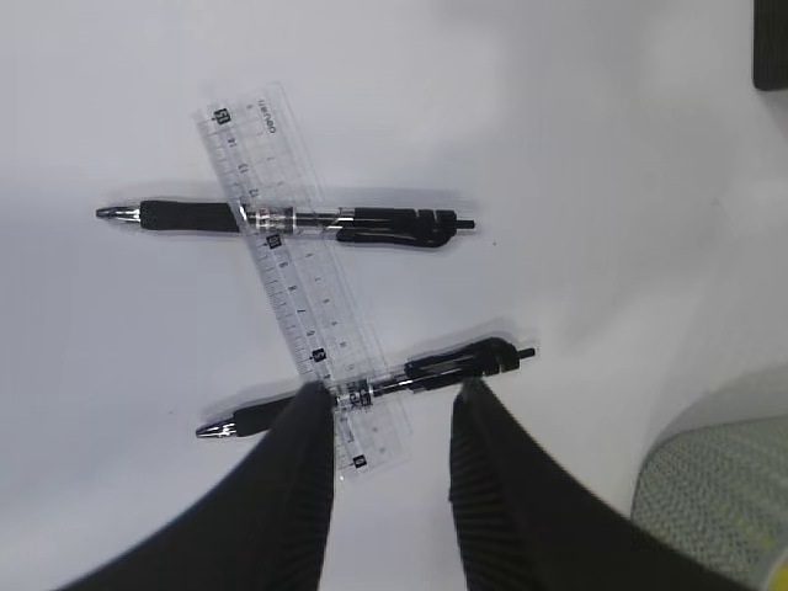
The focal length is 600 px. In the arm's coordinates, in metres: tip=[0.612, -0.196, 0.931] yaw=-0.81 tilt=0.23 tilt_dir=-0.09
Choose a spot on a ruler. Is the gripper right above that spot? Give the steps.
Ruler: at (302, 277)
Spot straight below the gripper: (327, 247)
Offset right in the image: about -0.010 m
Offset up in the image: about -0.012 m
Image right, in the arm's axes = (cos(yaw), sin(yaw)) = (cos(-0.81), sin(-0.81)) = (0.689, -0.724)
Image up, in the arm's axes = (-sin(yaw), cos(yaw)) = (0.724, 0.689)
Move = offset right * image right + offset up * image up = -0.010 * (0.689, -0.724) + (-0.012) * (0.724, 0.689) = (-0.016, -0.001) m
New position = tip + move = (0.612, -0.196) + (-0.016, -0.001) = (0.596, -0.197) m
Distance to move = sqrt((-0.016)^2 + (-0.001)^2) = 0.016 m
Lined up (within 0.02 m)? 0.016 < 0.02, so yes
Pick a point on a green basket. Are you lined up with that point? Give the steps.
Green basket: at (720, 494)
Spot straight below the gripper: (327, 247)
Offset right in the image: about 0.144 m
Offset up in the image: about -0.090 m
Image right, in the arm's axes = (cos(yaw), sin(yaw)) = (cos(-0.81), sin(-0.81)) = (0.689, -0.724)
Image up, in the arm's axes = (-sin(yaw), cos(yaw)) = (0.724, 0.689)
Move = offset right * image right + offset up * image up = 0.144 * (0.689, -0.724) + (-0.090) * (0.724, 0.689) = (0.034, -0.166) m
New position = tip + move = (0.612, -0.196) + (0.034, -0.166) = (0.646, -0.362) m
Distance to move = sqrt(0.034^2 + (-0.166)^2) = 0.169 m
Lined up (within 0.02 m)? 0.169 >= 0.02, so no
